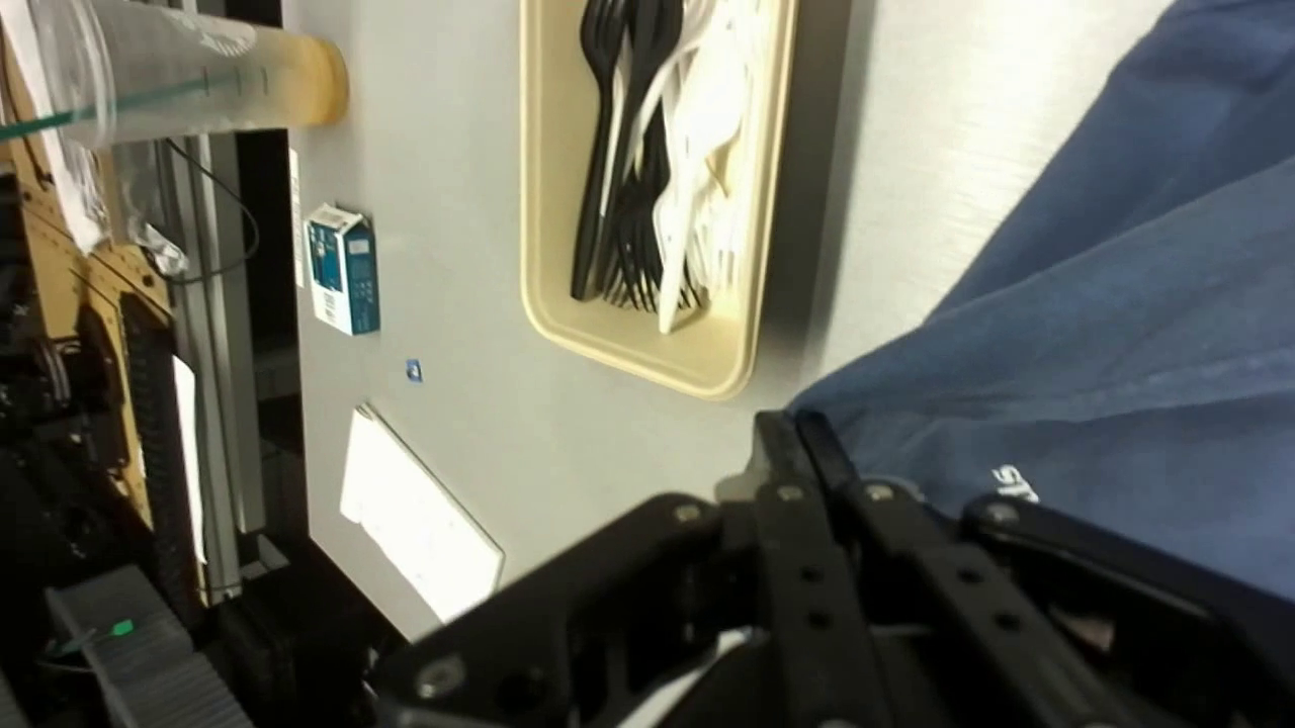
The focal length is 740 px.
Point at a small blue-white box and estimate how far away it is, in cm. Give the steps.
Pixel: (344, 267)
Edges: (336, 206), (348, 333)
Size in the image = sqrt((348 - 336)^2 + (333 - 206)^2) = 128 px
Real size ≈ 10.3 cm
Distance from the camera = focal length * real size / size in the image = 740 * 10.3 / 128 = 59.5 cm
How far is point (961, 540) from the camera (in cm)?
11.7
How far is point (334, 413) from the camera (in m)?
0.732
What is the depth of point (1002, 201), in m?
0.295
